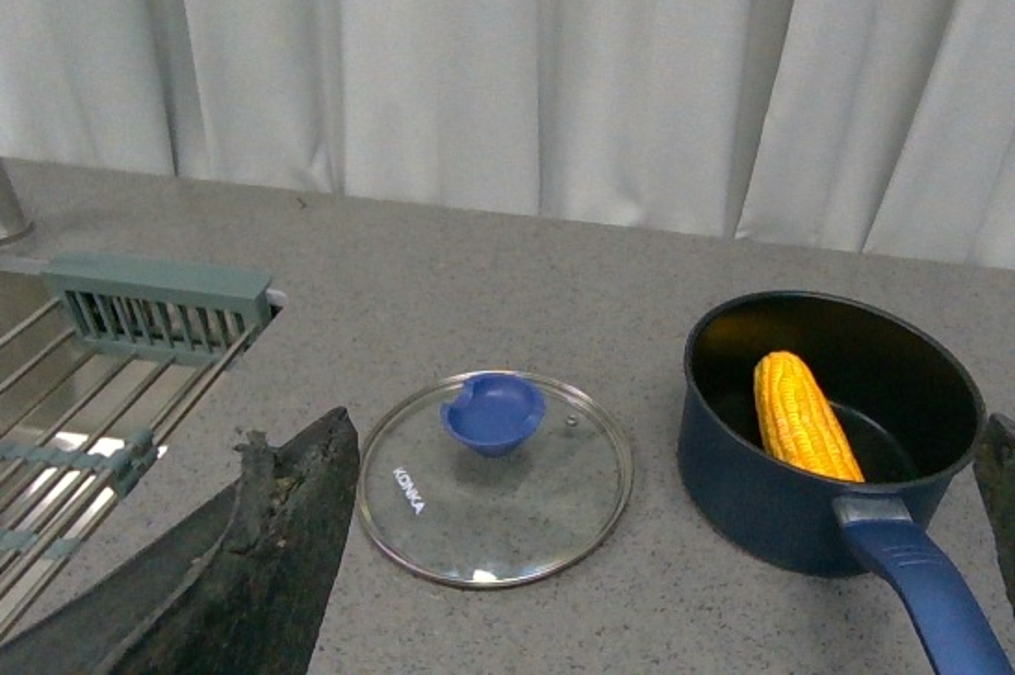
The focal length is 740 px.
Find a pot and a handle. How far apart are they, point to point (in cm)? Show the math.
Pot: pixel (910, 408), depth ≈ 47.4 cm
Handle: pixel (893, 547), depth ≈ 32.4 cm
Offset across the image ≈ 8.2 cm
Depth offset = 47.4 − 32.4 = 15.0 cm
Distance = √(offset across the image² + depth offset²) = √(8.2² + 15.0²) = 17.1 cm
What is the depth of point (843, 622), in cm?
38.8
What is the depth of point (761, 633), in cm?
38.0
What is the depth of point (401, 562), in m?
0.396
